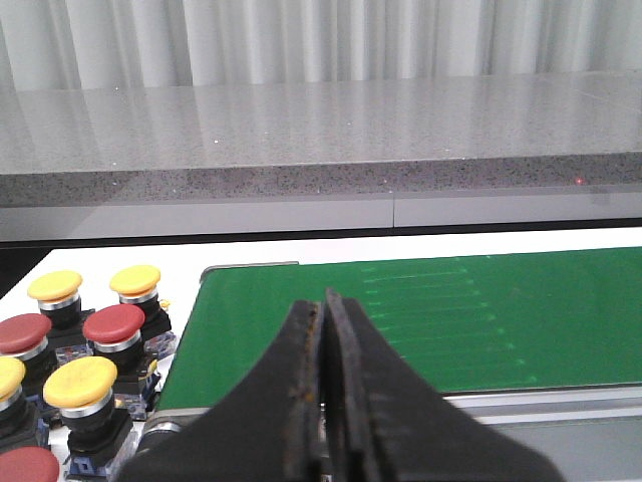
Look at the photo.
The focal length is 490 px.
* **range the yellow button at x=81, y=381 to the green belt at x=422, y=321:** 209mm
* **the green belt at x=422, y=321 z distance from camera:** 325mm
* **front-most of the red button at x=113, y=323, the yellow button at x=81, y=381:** the yellow button
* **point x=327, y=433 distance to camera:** 107mm
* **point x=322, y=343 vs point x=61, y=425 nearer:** point x=322, y=343
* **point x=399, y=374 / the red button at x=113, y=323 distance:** 294mm
